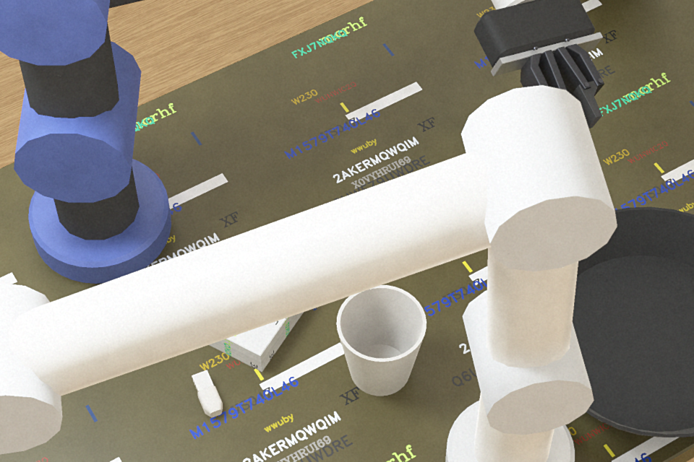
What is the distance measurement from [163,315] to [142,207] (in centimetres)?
45.9

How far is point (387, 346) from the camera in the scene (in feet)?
4.867

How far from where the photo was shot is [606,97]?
165.3 cm

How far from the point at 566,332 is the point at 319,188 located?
0.450 metres

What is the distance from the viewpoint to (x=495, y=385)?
4.016ft

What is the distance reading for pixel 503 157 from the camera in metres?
1.038

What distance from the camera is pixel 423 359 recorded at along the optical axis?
1.481 meters

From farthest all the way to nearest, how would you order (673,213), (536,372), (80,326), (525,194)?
1. (673,213)
2. (536,372)
3. (80,326)
4. (525,194)

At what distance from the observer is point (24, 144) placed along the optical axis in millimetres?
1368

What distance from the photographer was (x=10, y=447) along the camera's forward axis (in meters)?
1.145

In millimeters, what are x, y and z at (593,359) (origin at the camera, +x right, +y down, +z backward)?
(222, 116, -1475)

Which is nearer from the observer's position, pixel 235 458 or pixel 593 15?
pixel 235 458

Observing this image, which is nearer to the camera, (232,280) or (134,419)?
(232,280)

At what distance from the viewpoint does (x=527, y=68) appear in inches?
56.34

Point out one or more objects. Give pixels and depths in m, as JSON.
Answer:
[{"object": "cup", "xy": [381, 336], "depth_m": 1.476}]

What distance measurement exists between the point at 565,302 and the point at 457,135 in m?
0.498

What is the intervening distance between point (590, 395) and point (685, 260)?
340 mm

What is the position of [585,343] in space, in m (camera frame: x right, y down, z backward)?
(0.217, 0.103, -1.485)
